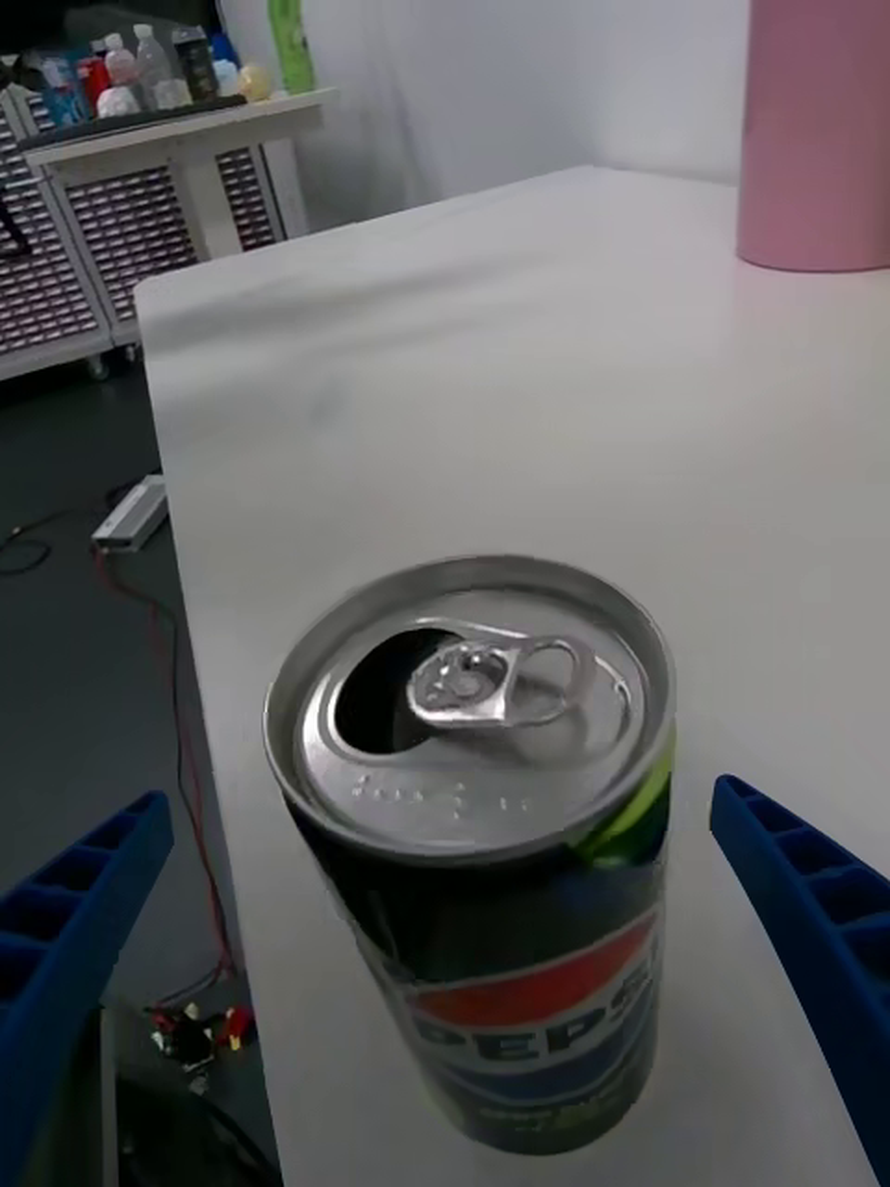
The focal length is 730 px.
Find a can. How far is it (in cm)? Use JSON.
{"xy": [490, 792], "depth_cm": 8.3}
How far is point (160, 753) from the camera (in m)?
1.406
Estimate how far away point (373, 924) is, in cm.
9.0
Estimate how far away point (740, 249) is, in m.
0.536
